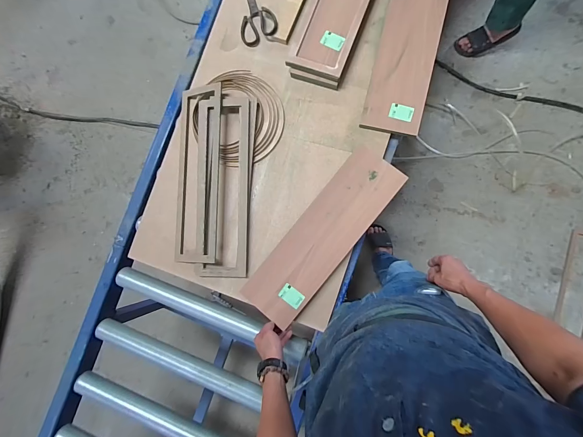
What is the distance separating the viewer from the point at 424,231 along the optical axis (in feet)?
4.54

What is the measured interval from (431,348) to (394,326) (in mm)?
51

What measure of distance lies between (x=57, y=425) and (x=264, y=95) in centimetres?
114.4

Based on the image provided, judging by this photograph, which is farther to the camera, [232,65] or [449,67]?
[449,67]

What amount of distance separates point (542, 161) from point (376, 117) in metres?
1.08

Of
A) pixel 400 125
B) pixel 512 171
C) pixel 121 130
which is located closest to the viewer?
pixel 400 125

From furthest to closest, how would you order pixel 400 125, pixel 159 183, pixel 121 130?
pixel 121 130 > pixel 159 183 > pixel 400 125

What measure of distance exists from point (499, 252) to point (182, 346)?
1.51 metres

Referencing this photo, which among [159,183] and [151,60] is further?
[151,60]

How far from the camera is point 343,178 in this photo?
2.568 feet

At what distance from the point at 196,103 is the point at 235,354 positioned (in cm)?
102.5

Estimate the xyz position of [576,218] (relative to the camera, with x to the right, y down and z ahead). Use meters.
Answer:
(1.292, 0.001, 1.321)

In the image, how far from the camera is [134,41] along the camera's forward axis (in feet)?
5.47

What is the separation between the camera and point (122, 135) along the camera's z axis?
159.0 cm

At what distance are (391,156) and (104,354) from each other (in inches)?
65.27

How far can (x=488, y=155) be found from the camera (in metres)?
1.39

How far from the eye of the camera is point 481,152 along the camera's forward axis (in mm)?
1391

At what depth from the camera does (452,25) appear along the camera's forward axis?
1.45 meters

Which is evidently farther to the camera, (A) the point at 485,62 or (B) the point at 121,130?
(B) the point at 121,130

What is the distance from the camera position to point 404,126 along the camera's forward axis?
0.79 m

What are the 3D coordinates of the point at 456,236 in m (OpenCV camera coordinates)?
(0.781, 0.087, 1.375)

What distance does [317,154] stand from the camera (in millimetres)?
821

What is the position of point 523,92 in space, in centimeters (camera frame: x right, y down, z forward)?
(110.8, -60.4, 139.1)
